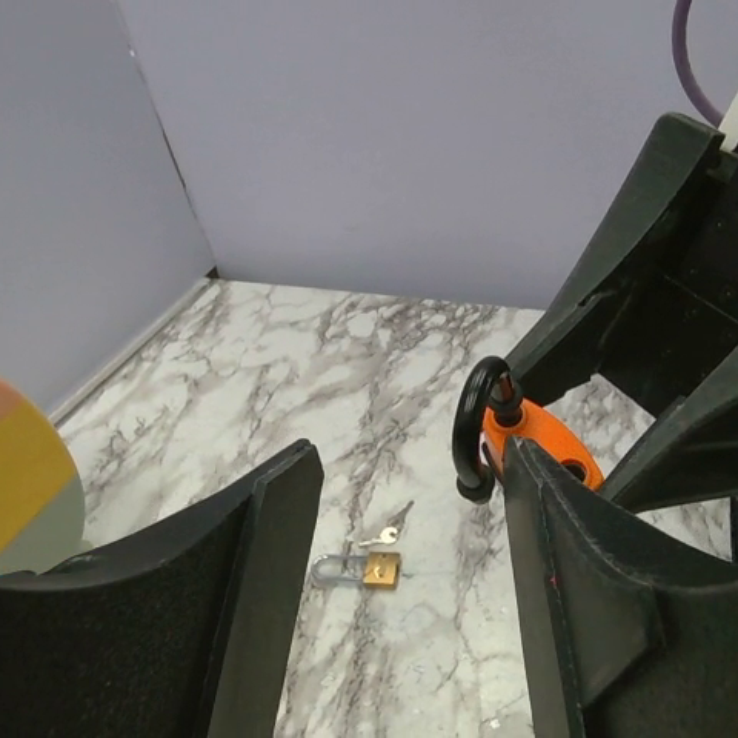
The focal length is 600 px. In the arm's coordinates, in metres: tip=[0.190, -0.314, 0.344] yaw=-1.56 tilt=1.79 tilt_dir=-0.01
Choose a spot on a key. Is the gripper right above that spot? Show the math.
Key: at (388, 537)
Going straight down, the gripper lands: below the image
Error right in the image: about -0.072 m
Error up in the image: about 0.224 m
Image right, in the arm's axes = (cos(yaw), sin(yaw)) = (cos(-1.56), sin(-1.56)) = (0.011, -1.000)
Image up, in the arm's axes = (-sin(yaw), cos(yaw)) = (1.000, 0.011)
Move = error right * image right + error up * image up = -0.072 * (0.011, -1.000) + 0.224 * (1.000, 0.011) = (0.223, 0.074) m
Goal = tip + move = (0.190, -0.314) + (0.223, 0.074) = (0.413, -0.240) m
Length of the move = sqrt(0.223^2 + 0.074^2) = 0.235 m
Lined up (within 0.02 m)? 0.235 >= 0.02, so no
